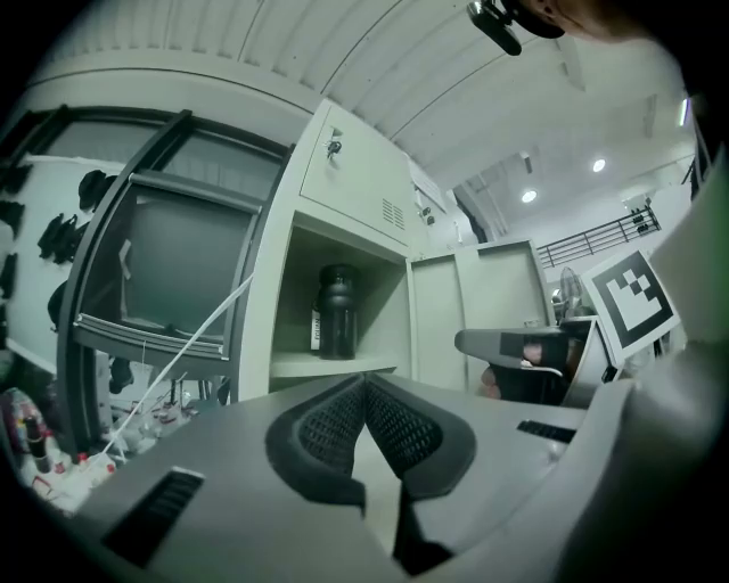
What depth would a depth sensor at the camera report for the bottle near (335, 312)?
(a) 63cm (b) 17cm (c) 33cm (d) 9cm
c
Distance of point (461, 306) from camera < 20cm?
(a) No (b) Yes
a
how far is it point (210, 314) to point (496, 293)
(a) 237cm (b) 111cm (c) 52cm
b
